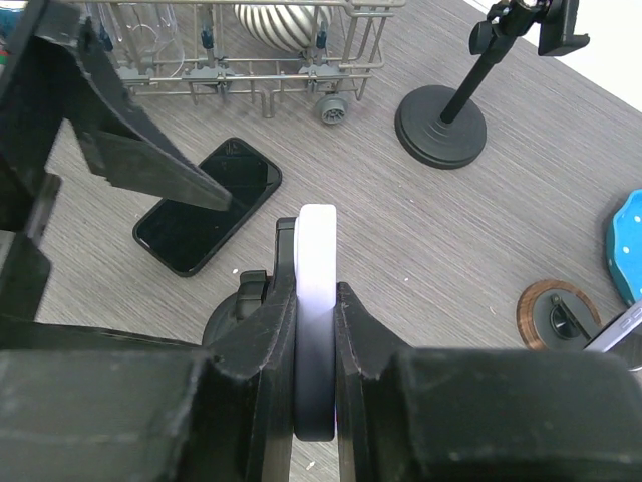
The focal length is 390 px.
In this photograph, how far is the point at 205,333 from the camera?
0.352 metres

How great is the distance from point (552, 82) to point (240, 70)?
41.4 cm

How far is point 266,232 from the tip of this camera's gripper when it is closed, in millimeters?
257

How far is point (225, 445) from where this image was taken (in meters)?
0.051

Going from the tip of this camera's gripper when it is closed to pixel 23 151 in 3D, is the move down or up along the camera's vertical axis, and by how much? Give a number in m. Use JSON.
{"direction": "up", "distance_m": 0.051}

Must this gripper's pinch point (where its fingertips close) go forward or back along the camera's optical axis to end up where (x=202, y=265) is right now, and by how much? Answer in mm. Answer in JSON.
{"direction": "forward", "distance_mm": 223}

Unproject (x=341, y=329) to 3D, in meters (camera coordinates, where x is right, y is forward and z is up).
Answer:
(0.004, 0.093, -0.021)

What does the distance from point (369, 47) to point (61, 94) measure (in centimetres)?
42.6

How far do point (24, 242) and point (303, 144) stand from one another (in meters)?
0.315

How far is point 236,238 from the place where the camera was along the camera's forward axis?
0.392 m

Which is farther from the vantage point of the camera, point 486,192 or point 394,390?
point 486,192

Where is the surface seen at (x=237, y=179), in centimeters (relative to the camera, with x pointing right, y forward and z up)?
(-8.7, 40.2, 6.3)

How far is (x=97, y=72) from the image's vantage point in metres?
0.159

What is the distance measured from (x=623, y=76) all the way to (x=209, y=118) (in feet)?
1.870

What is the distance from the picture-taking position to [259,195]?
40.0cm

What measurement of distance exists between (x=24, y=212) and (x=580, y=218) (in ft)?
1.713

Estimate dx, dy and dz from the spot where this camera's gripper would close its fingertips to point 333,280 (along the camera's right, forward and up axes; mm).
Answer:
(6, -32, 6)

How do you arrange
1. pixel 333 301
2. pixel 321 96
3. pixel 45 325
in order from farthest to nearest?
pixel 321 96, pixel 45 325, pixel 333 301

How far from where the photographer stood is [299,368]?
0.110m

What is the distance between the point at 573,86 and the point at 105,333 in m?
0.619

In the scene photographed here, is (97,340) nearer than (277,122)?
Yes

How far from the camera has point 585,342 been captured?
392 millimetres

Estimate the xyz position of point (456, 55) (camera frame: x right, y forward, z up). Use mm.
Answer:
(179, 519, 246)

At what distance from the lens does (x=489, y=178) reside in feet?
1.506

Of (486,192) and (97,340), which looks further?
(486,192)

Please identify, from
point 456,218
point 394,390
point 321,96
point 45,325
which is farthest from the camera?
point 321,96

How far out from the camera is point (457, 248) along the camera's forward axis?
16.65 inches
